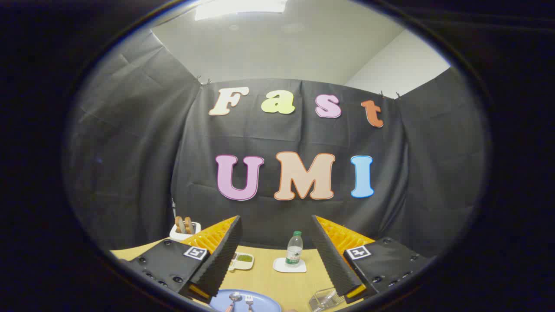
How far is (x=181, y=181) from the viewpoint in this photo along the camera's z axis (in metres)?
0.780

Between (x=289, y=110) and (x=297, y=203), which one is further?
(x=289, y=110)

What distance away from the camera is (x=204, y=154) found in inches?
33.24

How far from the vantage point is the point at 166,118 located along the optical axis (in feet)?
2.453

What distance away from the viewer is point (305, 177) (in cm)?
79.2

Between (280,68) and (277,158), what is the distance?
5.730 ft

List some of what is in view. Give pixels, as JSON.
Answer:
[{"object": "wire cutlery holder", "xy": [324, 299]}, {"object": "blue plate", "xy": [264, 300]}]

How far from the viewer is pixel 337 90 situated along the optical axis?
0.970 m

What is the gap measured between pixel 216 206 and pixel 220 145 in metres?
0.444

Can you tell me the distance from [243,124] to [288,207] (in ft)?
2.188

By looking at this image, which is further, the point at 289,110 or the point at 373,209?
the point at 289,110

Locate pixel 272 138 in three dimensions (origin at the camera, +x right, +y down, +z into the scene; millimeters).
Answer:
(-51, -165, 869)

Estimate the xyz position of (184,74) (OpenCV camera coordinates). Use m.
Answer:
(-0.927, -0.957, 0.852)

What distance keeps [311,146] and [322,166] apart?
5.98 inches

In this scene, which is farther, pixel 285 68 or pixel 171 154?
pixel 285 68

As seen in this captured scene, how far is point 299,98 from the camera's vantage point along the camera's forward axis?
95.0cm

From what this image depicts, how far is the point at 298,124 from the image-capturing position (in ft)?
2.921

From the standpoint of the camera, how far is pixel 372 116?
0.871 m
